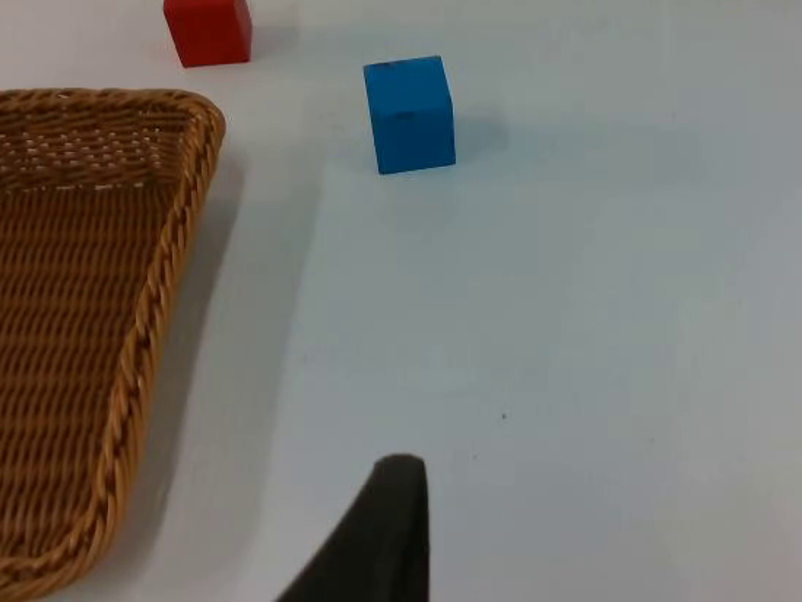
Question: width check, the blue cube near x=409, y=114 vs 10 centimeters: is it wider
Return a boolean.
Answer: False

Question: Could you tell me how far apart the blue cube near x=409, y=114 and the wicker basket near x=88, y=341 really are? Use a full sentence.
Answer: A straight line from the blue cube near x=409, y=114 to the wicker basket would be 21.7 centimeters long.

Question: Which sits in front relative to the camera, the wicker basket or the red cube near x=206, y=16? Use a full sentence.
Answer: Looking at the wicker basket and the red cube near x=206, y=16, the camera sits closer to the wicker basket.

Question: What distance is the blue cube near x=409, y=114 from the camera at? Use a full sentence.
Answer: By my estimate, the blue cube near x=409, y=114 is 52.6 centimeters from the camera.

